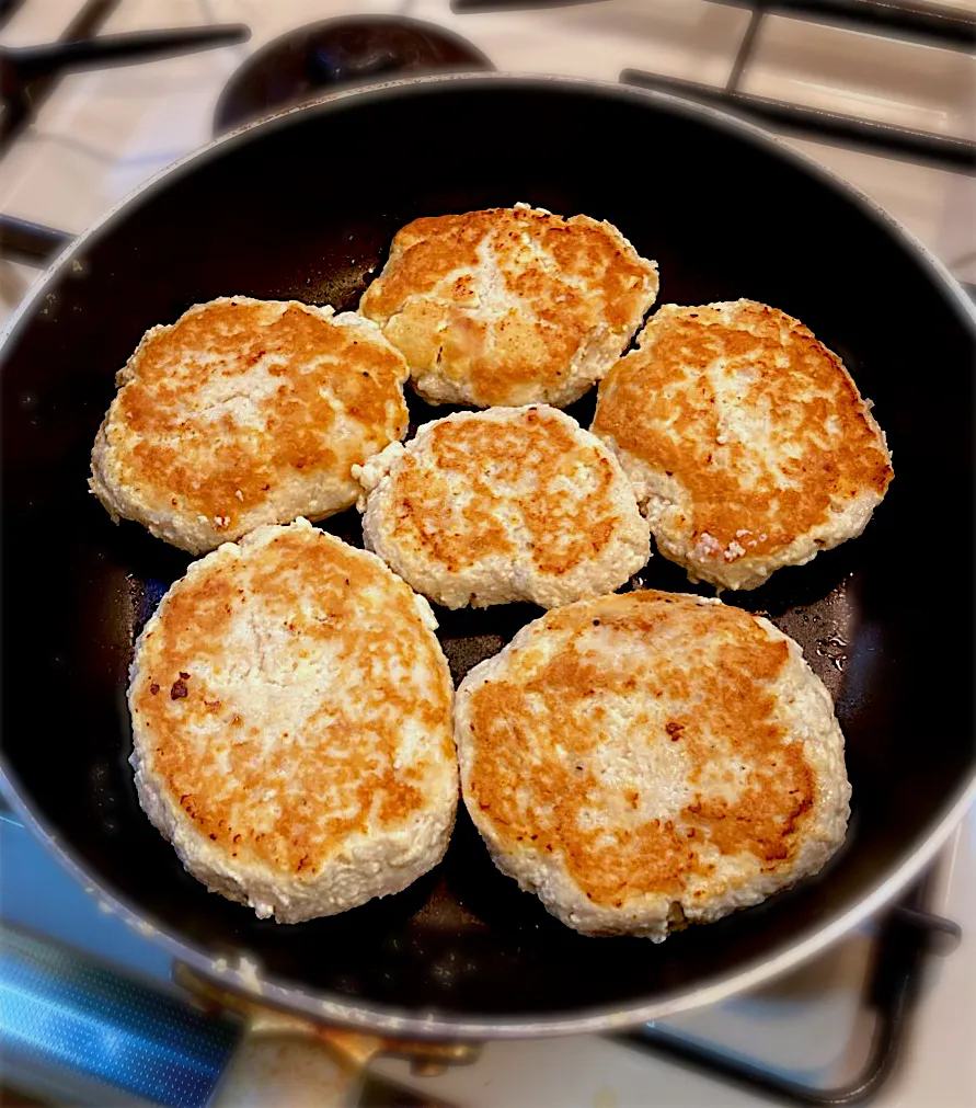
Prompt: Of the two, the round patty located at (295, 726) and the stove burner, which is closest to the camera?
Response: The round patty.

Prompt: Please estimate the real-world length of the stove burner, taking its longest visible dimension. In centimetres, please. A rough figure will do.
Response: 8 centimetres.

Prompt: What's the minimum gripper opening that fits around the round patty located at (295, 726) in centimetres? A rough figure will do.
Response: 8 centimetres.

